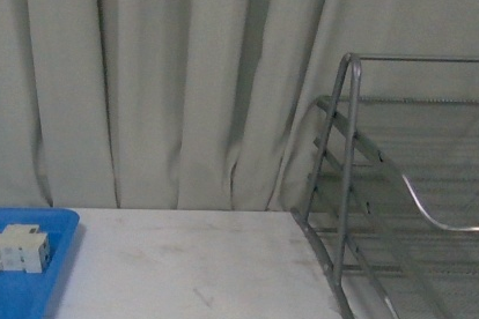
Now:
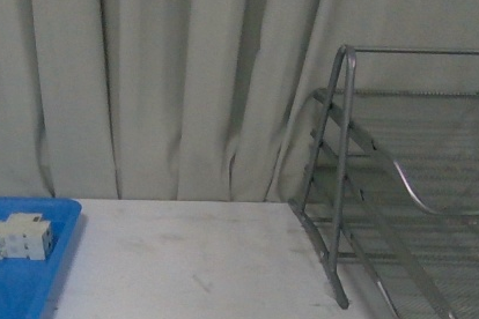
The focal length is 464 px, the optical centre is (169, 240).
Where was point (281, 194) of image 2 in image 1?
[283, 203]
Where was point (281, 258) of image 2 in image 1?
[284, 270]
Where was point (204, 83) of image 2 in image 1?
[205, 91]
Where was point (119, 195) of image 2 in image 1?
[118, 205]
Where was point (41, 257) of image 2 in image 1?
[37, 270]
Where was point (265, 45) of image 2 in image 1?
[267, 52]
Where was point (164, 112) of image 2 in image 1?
[164, 121]
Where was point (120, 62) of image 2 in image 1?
[119, 70]
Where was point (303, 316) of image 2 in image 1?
out of view
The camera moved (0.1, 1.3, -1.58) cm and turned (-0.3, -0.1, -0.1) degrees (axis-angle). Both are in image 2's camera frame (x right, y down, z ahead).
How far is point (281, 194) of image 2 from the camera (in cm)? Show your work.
In image 1: (283, 203)
Lens distortion: small
Corrected for the turn = (283, 203) rotated by (0.3, 0.1, 0.1) degrees = (284, 201)
Disparity in y = 201 - 194 = 7 px, too small to triangulate
Depth by eye ≈ 75.0 cm
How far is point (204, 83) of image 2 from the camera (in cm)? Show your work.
In image 1: (205, 91)
Lens distortion: small
Corrected for the turn = (205, 91) rotated by (0.3, 0.1, 0.1) degrees = (206, 88)
Disparity in y = 88 - 83 = 5 px, too small to triangulate
Depth by eye ≈ 63.2 cm
